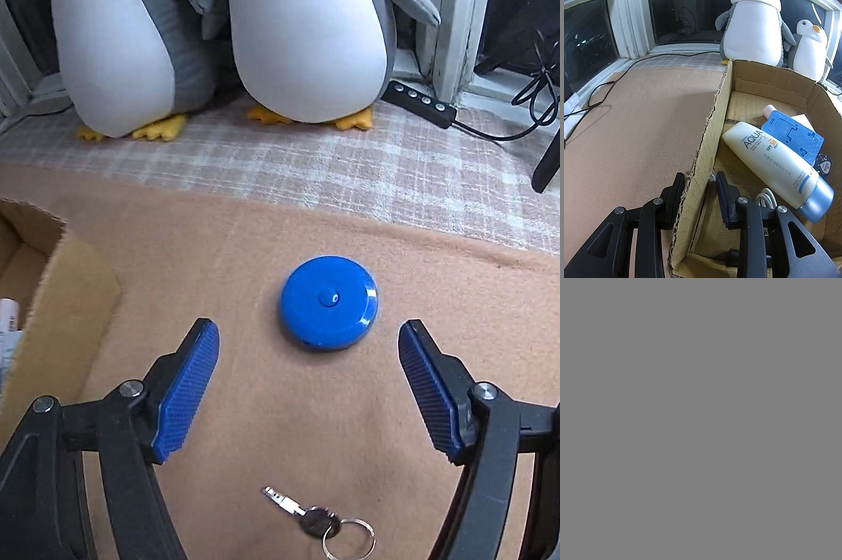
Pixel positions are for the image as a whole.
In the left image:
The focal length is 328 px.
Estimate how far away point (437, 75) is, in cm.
25.4
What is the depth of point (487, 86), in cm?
25.5
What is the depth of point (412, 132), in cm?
24.4
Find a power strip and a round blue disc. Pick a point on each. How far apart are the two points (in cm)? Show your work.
Power strip: at (421, 101), depth ≈ 25.1 cm
Round blue disc: at (328, 309), depth ≈ 16.0 cm
Offset across the image ≈ 17.5 cm
Depth offset = 25.1 - 16.0 = 9.1 cm
Straight-line distance = √(offset across the image² + depth offset²) = √(17.5² + 9.1²) = 19.7 cm
